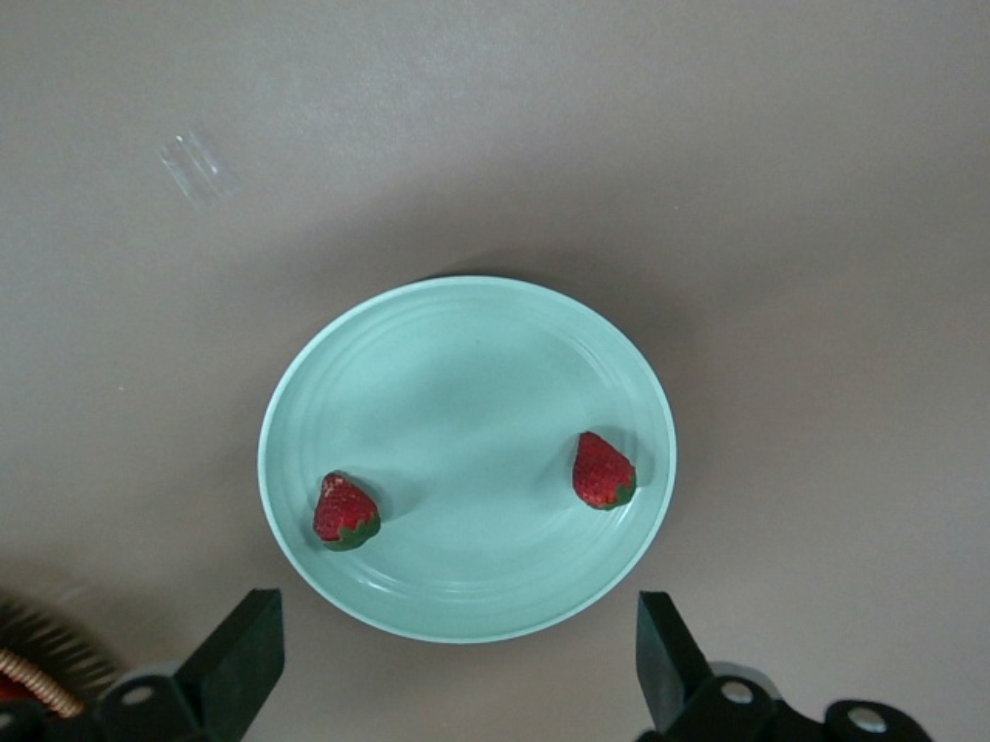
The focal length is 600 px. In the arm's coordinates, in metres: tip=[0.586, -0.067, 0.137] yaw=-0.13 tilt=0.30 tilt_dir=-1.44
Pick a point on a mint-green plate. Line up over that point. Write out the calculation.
Mint-green plate: pixel (466, 373)
Where the gripper would land: (454, 399)
Error right in the image ≈ 0.006 m
Error up in the image ≈ 0.013 m
Image right, in the arm's axes = (cos(yaw), sin(yaw)) = (cos(-0.13), sin(-0.13)) = (0.992, -0.130)
Image up, in the arm's axes = (-sin(yaw), cos(yaw)) = (0.130, 0.992)
Move = error right * image right + error up * image up = 0.006 * (0.992, -0.130) + 0.013 * (0.130, 0.992) = (0.008, 0.012) m
New position = tip + move = (0.586, -0.067) + (0.008, 0.012) = (0.594, -0.055) m
Distance to move = sqrt(0.008^2 + 0.012^2) = 0.014 m
Lined up to begin with (within 0.02 m)? 0.014 < 0.02, so yes
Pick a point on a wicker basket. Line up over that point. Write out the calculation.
Wicker basket: pixel (33, 679)
Where the gripper would land: (454, 399)
Error right in the image ≈ -0.212 m
Error up in the image ≈ -0.123 m
Image right, in the arm's axes = (cos(yaw), sin(yaw)) = (cos(-0.13), sin(-0.13)) = (0.992, -0.130)
Image up, in the arm's axes = (-sin(yaw), cos(yaw)) = (0.130, 0.992)
Move = error right * image right + error up * image up = -0.212 * (0.992, -0.130) + (-0.123) * (0.130, 0.992) = (-0.226, -0.094) m
New position = tip + move = (0.586, -0.067) + (-0.226, -0.094) = (0.360, -0.161) m
Distance to move = sqrt((-0.226)^2 + (-0.094)^2) = 0.245 m
Lined up to begin with (within 0.02 m)? 0.245 >= 0.02, so no
